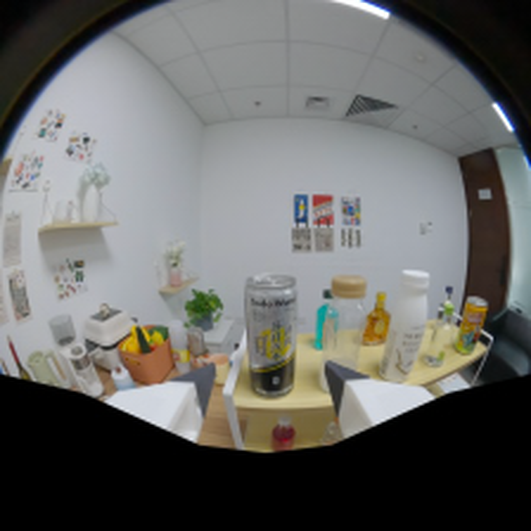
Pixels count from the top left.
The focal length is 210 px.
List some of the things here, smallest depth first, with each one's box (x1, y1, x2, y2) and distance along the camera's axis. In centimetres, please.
silver soda can: [244, 273, 296, 398], 18.9 cm
white bottle: [379, 270, 429, 384], 19.4 cm
glass jar with lid: [320, 275, 367, 391], 20.1 cm
red bottle: [273, 415, 296, 450], 24.2 cm
clear glass bottle: [363, 292, 391, 346], 30.7 cm
teal bottle: [313, 289, 339, 351], 31.6 cm
white bottle: [111, 365, 135, 391], 47.0 cm
white rice cooker: [83, 303, 135, 370], 55.2 cm
orange basket: [119, 337, 175, 384], 56.2 cm
white bottle: [168, 320, 190, 375], 66.6 cm
green potted plant: [185, 289, 223, 332], 139.4 cm

